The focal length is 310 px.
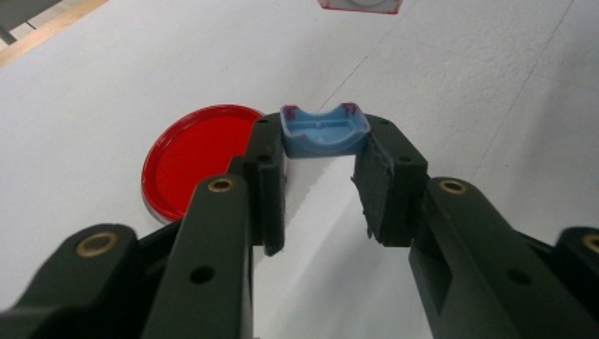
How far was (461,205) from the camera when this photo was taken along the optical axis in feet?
0.23

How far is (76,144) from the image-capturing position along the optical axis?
0.21m

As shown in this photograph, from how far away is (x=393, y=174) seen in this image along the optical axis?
0.08 meters

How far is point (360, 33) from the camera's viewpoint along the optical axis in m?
0.22

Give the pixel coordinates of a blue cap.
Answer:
(324,133)

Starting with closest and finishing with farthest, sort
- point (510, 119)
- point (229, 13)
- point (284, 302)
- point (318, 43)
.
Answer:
point (284, 302) < point (510, 119) < point (318, 43) < point (229, 13)

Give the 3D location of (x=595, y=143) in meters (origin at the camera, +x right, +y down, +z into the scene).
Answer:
(0.144, -0.012, 0.147)

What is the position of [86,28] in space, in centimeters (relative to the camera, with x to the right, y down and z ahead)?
(-20.8, -13.8, 29.9)

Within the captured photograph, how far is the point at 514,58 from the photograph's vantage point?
185 mm

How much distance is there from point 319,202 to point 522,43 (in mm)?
167

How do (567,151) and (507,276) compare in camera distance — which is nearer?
(507,276)

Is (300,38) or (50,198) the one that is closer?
(50,198)

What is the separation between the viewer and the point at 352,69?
20.2 centimetres

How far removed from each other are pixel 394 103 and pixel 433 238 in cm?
12.2

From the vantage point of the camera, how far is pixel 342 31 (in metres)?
0.23

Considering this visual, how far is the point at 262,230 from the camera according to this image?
0.281 feet

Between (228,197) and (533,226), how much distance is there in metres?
0.13

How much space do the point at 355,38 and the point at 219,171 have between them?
0.14 metres
